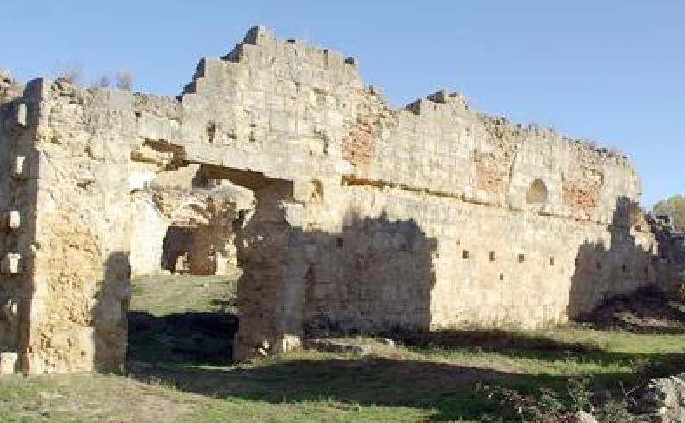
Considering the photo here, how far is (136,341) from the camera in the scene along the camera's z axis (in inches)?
545

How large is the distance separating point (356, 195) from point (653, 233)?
35.2 ft

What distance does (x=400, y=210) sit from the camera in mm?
14436

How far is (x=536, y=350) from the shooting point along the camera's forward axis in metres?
13.5

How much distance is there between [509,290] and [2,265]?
931 centimetres

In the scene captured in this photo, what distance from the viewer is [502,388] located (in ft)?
30.7

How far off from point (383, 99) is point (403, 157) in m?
0.98

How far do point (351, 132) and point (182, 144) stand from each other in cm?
309

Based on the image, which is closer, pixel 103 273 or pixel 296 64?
pixel 103 273

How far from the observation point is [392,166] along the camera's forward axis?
47.0 ft

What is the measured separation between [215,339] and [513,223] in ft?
18.9

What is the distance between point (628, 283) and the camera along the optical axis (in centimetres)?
2045

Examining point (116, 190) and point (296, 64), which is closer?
point (116, 190)

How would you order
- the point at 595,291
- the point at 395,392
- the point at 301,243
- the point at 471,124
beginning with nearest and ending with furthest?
the point at 395,392 → the point at 301,243 → the point at 471,124 → the point at 595,291

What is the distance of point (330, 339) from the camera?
13016 millimetres

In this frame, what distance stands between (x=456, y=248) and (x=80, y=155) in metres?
6.94

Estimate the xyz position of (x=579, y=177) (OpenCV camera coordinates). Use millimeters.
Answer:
(4830, -683, 18625)

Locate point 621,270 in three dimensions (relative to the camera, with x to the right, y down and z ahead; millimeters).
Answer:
(6201, 1305, 20247)

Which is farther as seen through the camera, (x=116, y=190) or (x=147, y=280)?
(x=147, y=280)

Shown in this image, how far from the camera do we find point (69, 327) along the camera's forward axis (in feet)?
34.2

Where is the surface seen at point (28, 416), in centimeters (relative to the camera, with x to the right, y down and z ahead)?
(-283, 185, 835)

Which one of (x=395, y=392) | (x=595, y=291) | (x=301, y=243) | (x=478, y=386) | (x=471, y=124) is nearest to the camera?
(x=478, y=386)

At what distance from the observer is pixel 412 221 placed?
14.6 m
